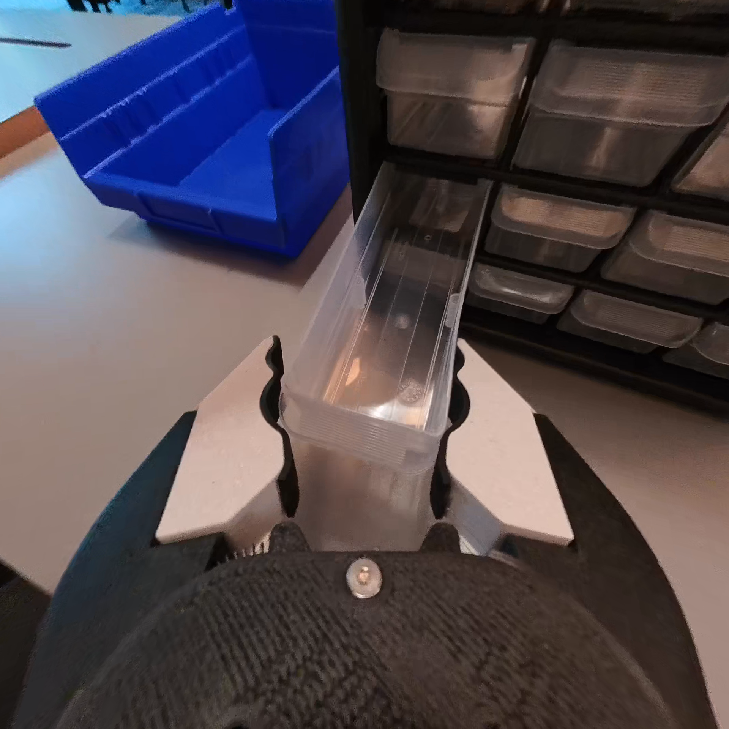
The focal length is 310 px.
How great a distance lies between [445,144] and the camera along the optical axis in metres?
0.14

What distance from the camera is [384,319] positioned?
0.20 metres

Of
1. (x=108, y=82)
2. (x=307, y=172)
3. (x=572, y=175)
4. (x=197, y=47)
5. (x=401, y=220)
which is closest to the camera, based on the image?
(x=572, y=175)

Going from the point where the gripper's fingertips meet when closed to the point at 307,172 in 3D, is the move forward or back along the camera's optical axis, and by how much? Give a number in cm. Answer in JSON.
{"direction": "forward", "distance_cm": 8.9}

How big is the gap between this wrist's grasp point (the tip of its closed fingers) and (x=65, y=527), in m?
0.21

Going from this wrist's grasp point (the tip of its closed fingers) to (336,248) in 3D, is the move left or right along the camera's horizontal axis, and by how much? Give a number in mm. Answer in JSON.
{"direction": "left", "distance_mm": 26}

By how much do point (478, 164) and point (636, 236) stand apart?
0.07m

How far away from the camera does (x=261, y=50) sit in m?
0.38

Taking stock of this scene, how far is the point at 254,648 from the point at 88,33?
0.98 meters

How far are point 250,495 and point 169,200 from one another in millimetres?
279

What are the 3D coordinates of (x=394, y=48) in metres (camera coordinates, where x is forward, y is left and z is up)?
(0.115, -0.011, 0.118)

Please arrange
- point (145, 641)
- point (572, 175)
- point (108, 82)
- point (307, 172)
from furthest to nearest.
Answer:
point (108, 82), point (307, 172), point (572, 175), point (145, 641)

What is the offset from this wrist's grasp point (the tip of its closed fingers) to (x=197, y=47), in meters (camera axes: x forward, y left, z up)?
(0.177, 0.180, 0.327)

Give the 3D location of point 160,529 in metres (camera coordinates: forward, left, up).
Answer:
(0.060, 0.040, -0.032)

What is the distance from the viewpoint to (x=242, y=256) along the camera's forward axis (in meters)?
0.29

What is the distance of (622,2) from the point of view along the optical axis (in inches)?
3.54

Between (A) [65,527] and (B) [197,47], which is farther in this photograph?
(B) [197,47]

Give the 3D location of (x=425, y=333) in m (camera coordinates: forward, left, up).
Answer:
(0.161, -0.032, 0.016)

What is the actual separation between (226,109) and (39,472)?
0.42 meters

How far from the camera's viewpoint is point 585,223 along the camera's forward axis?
13.5 centimetres

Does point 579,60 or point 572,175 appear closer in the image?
point 579,60

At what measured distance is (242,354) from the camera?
0.759 ft

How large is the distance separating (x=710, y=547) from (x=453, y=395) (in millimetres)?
175

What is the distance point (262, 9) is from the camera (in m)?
0.35

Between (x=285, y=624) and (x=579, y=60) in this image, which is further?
(x=579, y=60)

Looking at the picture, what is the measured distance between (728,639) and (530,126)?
0.24 m

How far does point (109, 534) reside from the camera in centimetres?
5.9
